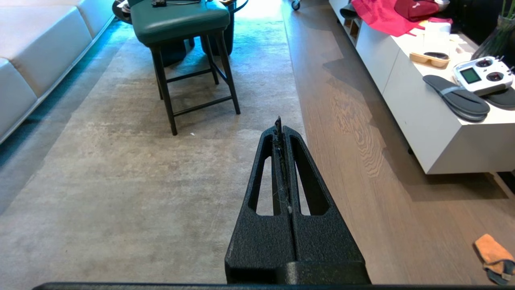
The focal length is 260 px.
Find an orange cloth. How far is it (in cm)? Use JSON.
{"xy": [494, 254], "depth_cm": 98.3}
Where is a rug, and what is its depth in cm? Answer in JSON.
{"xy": [122, 192], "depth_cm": 126.3}
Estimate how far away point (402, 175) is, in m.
1.272
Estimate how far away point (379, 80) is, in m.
1.593
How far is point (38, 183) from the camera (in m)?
1.319
